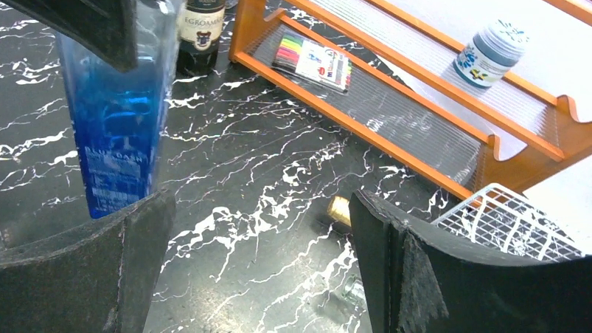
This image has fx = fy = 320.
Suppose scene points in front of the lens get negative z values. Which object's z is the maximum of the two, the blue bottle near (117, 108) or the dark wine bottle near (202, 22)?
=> the blue bottle
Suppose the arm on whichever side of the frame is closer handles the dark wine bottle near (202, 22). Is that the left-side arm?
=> yes
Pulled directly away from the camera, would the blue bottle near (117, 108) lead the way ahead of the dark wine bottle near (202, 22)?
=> no
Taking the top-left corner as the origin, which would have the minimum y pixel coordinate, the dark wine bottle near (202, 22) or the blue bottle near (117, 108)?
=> the dark wine bottle
